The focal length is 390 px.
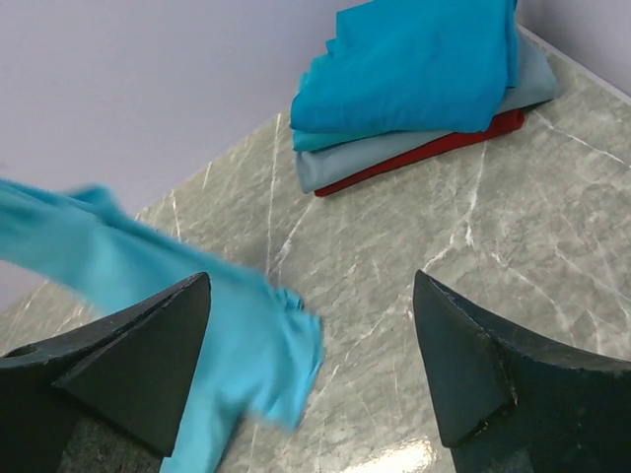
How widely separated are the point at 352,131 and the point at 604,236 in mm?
240

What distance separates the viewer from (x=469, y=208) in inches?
14.78

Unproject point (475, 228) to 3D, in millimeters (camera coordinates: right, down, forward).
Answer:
(142, -6, 362)

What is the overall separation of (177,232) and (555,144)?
1.731 ft

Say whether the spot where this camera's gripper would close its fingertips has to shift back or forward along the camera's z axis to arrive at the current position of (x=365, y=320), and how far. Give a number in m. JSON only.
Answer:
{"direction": "forward", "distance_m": 0.224}

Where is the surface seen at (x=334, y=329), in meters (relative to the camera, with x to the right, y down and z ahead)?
(0.011, 0.094, 0.385)

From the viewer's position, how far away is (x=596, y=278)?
0.955 feet

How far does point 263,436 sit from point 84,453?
12.93 inches

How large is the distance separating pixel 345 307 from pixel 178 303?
0.940 feet

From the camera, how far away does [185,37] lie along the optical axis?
532 mm

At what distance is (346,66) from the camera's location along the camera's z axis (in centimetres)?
40.9

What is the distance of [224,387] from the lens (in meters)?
0.374

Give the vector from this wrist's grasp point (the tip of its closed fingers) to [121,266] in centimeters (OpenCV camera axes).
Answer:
(-15.9, 0.7, 16.3)

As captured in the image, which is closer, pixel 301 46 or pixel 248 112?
pixel 301 46

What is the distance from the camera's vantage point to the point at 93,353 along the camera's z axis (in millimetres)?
77

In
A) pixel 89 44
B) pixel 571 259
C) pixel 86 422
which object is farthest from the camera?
pixel 89 44

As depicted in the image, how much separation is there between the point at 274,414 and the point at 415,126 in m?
0.307

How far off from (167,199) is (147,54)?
0.808 ft

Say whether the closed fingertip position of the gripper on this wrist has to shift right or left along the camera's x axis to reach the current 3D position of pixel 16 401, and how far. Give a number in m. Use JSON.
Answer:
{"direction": "left", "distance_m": 0.040}

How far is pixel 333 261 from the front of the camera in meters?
0.429

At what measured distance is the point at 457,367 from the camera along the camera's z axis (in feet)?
0.323

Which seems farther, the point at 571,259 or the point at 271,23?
the point at 271,23

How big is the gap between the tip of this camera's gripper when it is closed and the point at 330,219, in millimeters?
316

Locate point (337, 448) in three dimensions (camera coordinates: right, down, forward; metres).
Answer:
(0.012, 0.182, 0.327)

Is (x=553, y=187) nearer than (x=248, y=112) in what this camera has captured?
Yes

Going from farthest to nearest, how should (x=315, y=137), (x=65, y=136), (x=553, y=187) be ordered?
(x=65, y=136)
(x=315, y=137)
(x=553, y=187)

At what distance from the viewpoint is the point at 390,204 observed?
0.428 m
